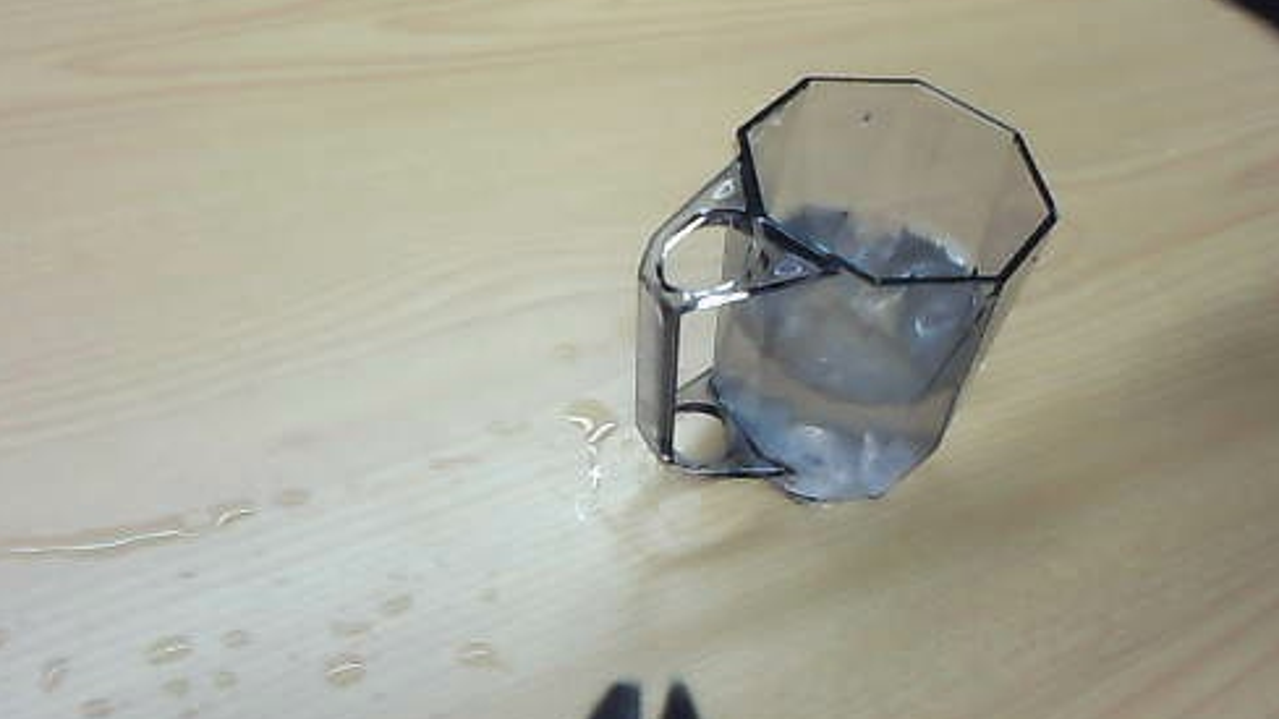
Is the whole mug too wide for gripper fingers that max out at 20 cm? Answer yes or no.
Answer: No.
Does the whole mug need to be pushed right or left to be horizontally centred in the photo?
Answer: Left.
